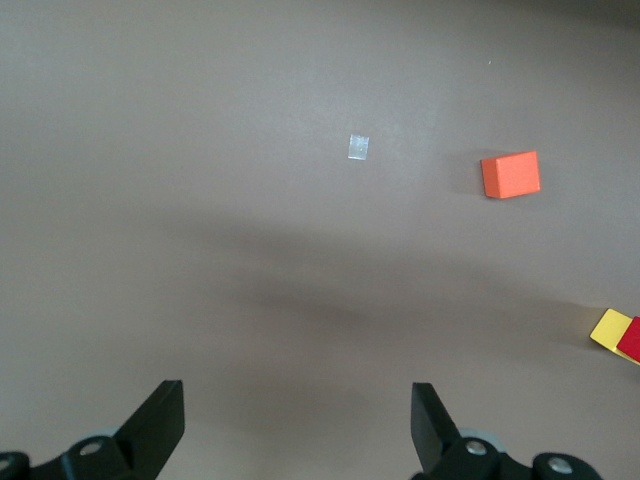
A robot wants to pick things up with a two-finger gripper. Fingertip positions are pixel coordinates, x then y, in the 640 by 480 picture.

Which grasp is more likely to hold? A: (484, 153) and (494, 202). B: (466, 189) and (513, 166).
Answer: A

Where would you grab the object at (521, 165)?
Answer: [[489, 148], [523, 200]]

